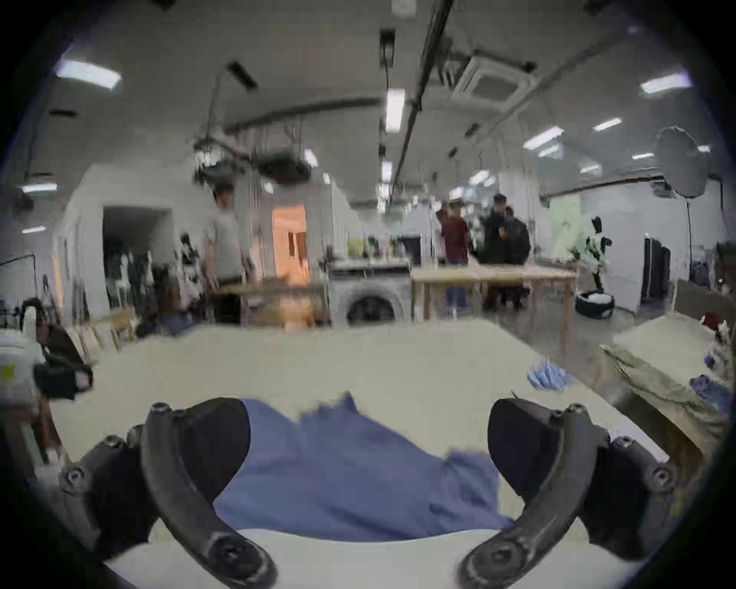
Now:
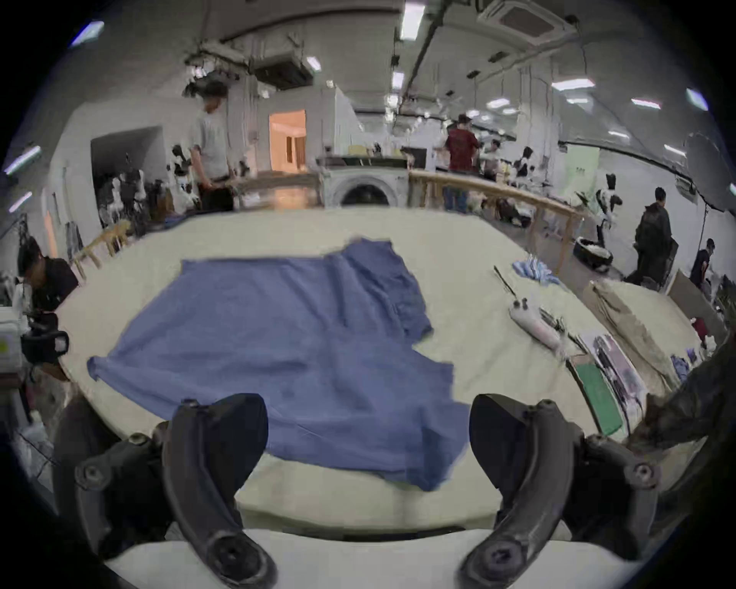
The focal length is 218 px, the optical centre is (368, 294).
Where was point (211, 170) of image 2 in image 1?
[219, 269]
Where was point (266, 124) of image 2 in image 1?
[269, 219]
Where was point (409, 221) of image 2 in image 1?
[416, 342]
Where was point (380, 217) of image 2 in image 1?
[387, 340]
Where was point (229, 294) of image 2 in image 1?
[253, 455]
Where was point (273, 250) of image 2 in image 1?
[289, 395]
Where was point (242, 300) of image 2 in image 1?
[269, 465]
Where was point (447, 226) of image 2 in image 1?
[457, 341]
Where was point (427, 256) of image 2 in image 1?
[445, 393]
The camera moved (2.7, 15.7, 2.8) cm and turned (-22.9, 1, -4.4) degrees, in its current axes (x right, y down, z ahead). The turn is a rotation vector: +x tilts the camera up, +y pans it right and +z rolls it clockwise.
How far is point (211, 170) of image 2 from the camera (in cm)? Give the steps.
Match in image 1: (219, 269)
Lens distortion: too large to triangulate
Depth by eye ≈ 133.5 cm
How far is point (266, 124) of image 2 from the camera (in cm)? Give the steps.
Match in image 1: (269, 219)
Lens distortion: too large to triangulate
Depth by eye ≈ 458.4 cm
